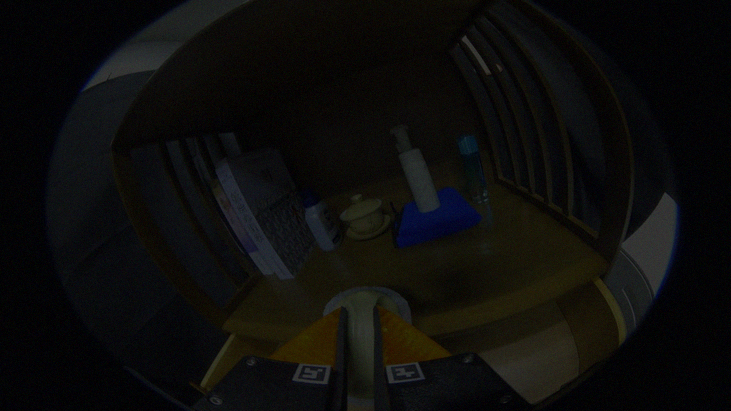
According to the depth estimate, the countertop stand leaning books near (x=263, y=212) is 33.1 centimeters from the camera.
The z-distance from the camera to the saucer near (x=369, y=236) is 39.0 centimeters.
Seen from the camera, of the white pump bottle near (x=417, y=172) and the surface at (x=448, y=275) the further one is the white pump bottle near (x=417, y=172).
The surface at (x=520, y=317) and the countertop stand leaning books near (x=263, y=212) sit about 39.1 centimeters from each other.
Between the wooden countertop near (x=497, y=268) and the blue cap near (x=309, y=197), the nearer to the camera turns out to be the wooden countertop.
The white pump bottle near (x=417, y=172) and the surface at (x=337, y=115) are 22.7 centimeters apart.
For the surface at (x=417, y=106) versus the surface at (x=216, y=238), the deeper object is the surface at (x=417, y=106).
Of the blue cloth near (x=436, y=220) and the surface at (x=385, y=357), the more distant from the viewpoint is the blue cloth near (x=436, y=220).
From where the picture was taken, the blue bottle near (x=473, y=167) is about 35.5 centimeters away.
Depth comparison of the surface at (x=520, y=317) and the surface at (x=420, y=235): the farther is the surface at (x=420, y=235).
